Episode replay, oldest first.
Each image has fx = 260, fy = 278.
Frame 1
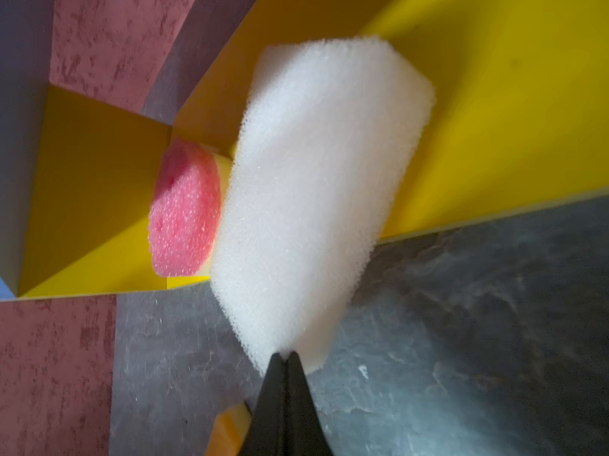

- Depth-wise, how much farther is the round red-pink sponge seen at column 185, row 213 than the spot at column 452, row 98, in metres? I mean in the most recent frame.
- Approx. 0.068 metres
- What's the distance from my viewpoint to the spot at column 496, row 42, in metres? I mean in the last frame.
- Approx. 0.094 metres
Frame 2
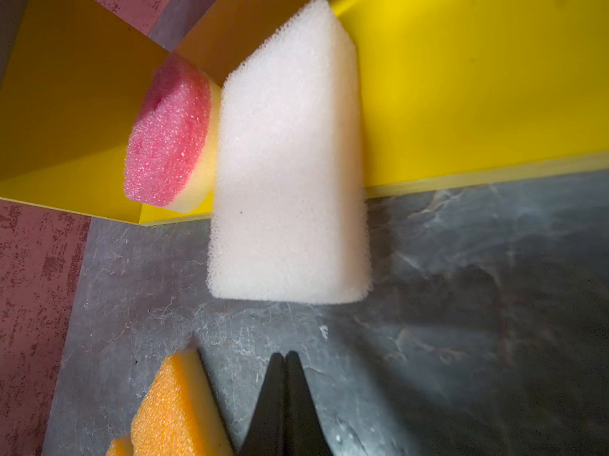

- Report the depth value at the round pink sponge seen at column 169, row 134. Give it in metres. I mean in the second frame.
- Approx. 0.148 metres
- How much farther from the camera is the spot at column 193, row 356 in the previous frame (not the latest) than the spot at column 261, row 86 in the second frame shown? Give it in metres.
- 0.132 metres
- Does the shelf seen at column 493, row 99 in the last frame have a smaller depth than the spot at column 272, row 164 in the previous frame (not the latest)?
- Yes
